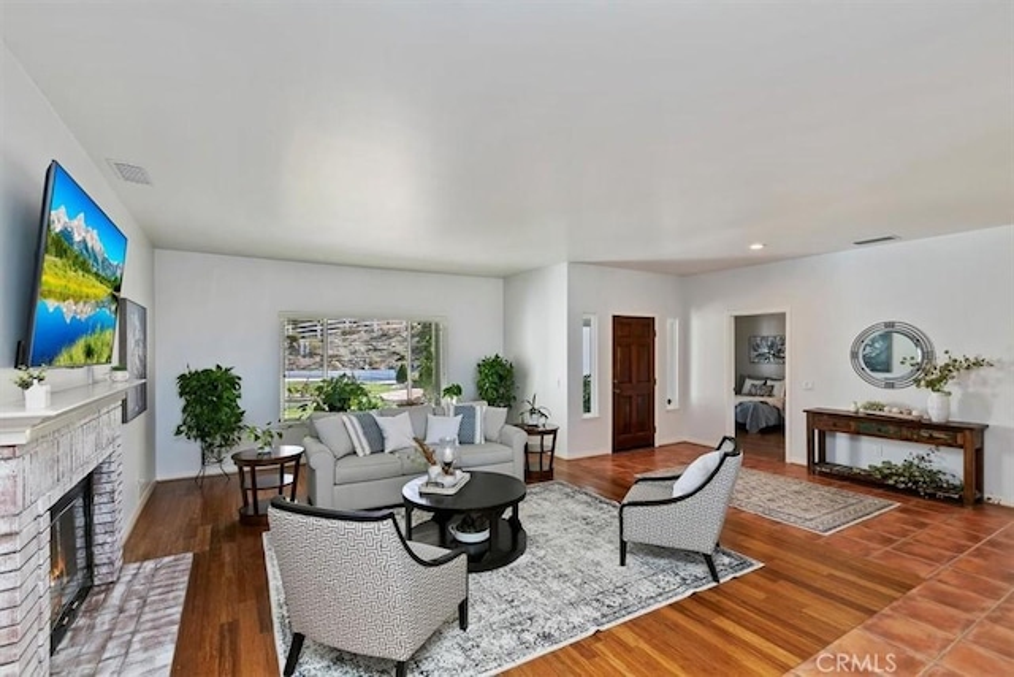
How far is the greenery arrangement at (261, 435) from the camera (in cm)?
441.0
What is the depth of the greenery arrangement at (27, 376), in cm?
175.0
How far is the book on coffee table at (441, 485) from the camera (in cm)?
353.5
